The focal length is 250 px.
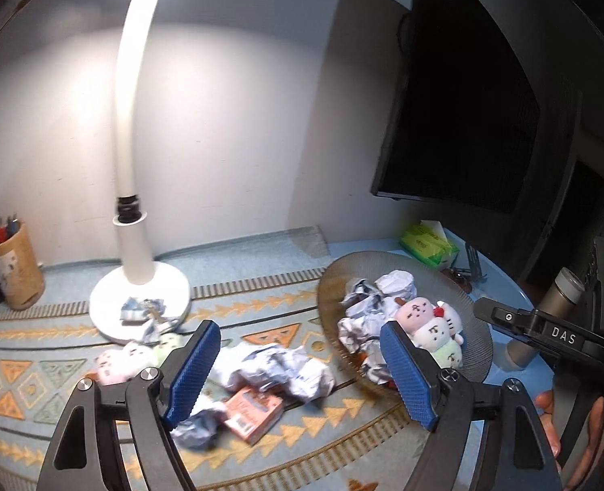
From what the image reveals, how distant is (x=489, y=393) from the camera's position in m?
0.057

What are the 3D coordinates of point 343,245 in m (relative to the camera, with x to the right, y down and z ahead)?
(0.092, 0.001, 0.554)

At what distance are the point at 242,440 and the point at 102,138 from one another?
0.410 m

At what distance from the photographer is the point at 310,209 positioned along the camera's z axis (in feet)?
1.573

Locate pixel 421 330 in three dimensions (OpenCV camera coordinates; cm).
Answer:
(14.6, 10.2, 26.4)

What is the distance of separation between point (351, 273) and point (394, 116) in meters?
0.253

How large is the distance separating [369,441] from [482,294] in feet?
1.530

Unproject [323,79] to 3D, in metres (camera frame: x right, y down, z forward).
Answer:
(0.036, -0.275, 0.343)

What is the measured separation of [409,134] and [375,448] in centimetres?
43.5

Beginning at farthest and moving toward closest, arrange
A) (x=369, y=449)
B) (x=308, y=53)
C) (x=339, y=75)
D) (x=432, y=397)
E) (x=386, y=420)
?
(x=339, y=75)
(x=308, y=53)
(x=386, y=420)
(x=369, y=449)
(x=432, y=397)

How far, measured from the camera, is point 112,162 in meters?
0.265

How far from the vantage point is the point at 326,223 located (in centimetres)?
51.6

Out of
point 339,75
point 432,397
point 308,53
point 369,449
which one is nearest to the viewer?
point 432,397

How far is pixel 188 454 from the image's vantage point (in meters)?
0.151

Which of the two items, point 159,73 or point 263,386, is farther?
point 159,73

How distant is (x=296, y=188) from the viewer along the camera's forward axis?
44.0 centimetres

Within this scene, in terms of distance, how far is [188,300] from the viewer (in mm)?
305

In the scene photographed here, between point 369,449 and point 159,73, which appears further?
point 159,73

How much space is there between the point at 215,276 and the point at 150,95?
0.977 feet

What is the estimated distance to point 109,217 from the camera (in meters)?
0.301

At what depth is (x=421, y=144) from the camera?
368 mm

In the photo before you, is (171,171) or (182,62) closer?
(182,62)

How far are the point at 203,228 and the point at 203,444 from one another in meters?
0.325
